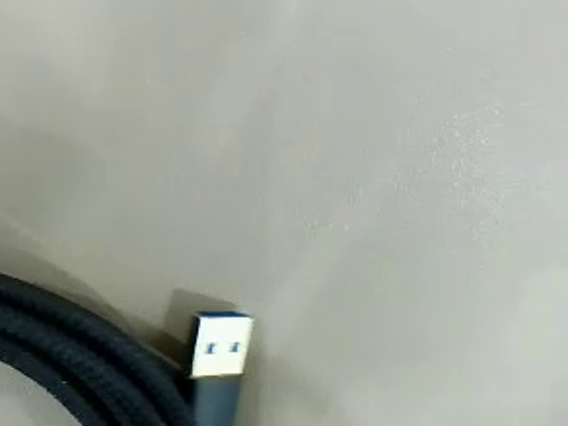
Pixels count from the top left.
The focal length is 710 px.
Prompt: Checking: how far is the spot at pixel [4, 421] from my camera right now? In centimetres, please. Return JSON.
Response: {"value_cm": 13.7}

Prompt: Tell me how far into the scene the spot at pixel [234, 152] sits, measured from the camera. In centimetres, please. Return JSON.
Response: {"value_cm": 12.8}

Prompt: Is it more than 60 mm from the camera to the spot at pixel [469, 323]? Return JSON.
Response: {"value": true}

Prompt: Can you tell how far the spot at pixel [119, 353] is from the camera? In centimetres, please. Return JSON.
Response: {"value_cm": 12.1}

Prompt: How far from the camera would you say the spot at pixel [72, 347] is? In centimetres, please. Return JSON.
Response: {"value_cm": 11.8}

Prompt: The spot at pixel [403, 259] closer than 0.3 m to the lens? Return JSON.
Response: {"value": true}

